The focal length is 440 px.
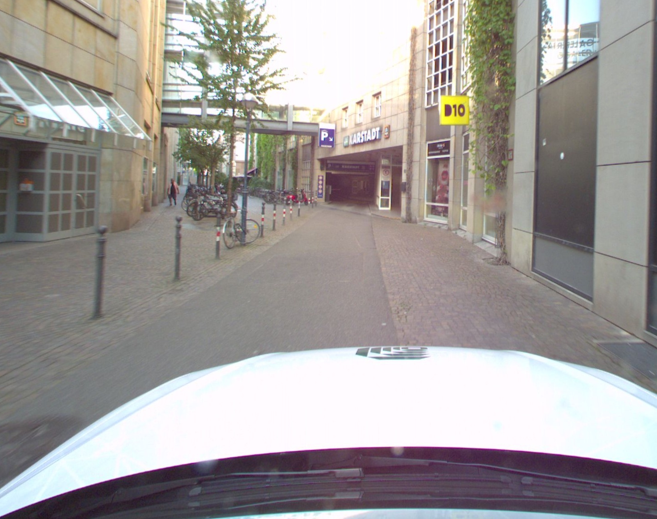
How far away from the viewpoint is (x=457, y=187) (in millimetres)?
14231

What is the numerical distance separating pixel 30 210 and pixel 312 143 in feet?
74.0

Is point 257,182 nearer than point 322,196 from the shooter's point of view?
No

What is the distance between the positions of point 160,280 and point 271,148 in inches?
1591

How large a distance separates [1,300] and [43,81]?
6313mm

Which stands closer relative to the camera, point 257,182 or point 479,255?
point 479,255

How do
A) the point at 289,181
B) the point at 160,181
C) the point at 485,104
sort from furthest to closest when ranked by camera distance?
the point at 289,181, the point at 160,181, the point at 485,104

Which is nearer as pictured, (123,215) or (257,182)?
(123,215)

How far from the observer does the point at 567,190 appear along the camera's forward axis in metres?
5.56

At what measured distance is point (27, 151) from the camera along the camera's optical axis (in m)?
11.0

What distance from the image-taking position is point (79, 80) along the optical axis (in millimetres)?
11133

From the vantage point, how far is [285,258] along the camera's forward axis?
9.71 m

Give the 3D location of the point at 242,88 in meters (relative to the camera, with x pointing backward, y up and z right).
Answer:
(-16.37, 6.41, -3.25)

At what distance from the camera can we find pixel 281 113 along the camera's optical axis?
30.4 m

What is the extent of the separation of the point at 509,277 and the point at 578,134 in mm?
2674

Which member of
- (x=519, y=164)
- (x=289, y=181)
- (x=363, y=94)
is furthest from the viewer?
(x=289, y=181)

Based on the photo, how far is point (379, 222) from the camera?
17665 millimetres

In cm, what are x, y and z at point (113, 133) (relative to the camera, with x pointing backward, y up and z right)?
(-1087, 302, -507)

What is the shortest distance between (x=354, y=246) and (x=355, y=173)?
21.6 meters

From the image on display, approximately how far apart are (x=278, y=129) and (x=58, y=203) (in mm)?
18063

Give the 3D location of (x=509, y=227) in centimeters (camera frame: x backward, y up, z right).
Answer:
(-825, 59, 357)

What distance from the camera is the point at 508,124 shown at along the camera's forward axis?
812 centimetres

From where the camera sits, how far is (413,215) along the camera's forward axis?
57.8ft
